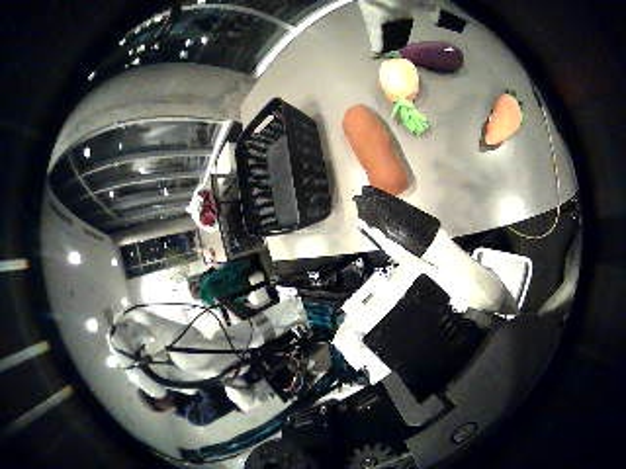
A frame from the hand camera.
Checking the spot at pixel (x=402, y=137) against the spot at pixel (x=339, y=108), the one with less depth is the spot at pixel (x=402, y=137).
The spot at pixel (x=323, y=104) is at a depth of 14.0 inches.
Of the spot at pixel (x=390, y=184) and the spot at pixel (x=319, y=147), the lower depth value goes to the spot at pixel (x=390, y=184).
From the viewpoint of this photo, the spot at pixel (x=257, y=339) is 14.6 inches away.
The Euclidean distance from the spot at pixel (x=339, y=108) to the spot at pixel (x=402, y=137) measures 7.8 inches.
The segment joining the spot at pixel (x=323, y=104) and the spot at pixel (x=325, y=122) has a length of 2.5 inches.
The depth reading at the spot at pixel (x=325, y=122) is 14.5 inches.
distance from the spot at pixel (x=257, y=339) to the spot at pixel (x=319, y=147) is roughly 23.8 inches
